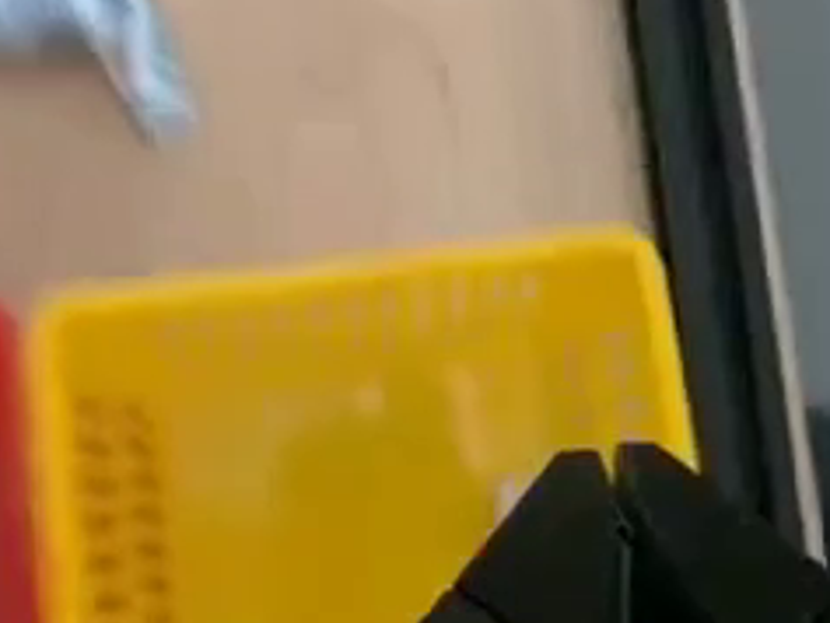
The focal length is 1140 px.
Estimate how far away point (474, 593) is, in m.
0.073
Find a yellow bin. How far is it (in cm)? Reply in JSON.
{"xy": [316, 467], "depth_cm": 25.0}
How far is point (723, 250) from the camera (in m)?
0.260
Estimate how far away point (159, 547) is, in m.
0.241
